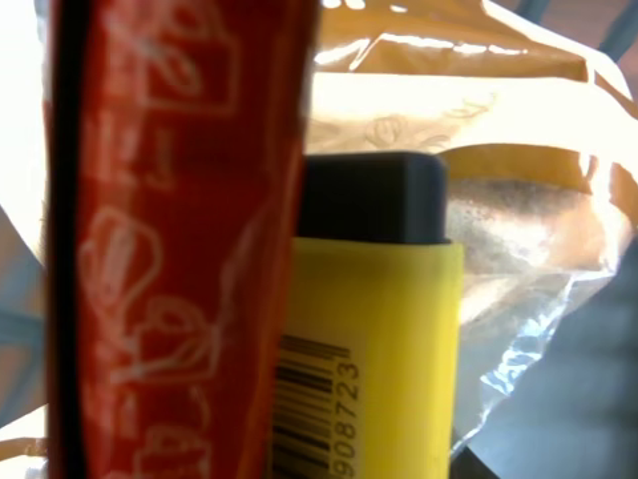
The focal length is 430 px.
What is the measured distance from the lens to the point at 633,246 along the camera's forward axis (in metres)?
0.271

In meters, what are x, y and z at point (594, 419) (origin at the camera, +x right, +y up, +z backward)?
(0.149, -0.098, -0.246)

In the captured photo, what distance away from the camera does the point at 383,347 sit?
0.215 ft

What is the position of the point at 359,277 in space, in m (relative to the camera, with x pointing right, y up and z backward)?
(0.006, -0.006, -0.067)

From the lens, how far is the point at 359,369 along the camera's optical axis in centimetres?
6.6

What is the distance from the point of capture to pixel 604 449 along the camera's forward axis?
24.0 centimetres

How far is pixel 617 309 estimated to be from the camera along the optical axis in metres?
0.264

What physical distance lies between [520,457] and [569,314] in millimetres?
86

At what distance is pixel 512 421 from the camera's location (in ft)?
0.817

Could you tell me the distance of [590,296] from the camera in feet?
0.853

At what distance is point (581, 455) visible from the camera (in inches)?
9.46

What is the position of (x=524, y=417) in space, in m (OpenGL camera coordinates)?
(0.114, -0.099, -0.249)

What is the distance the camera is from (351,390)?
0.066 metres
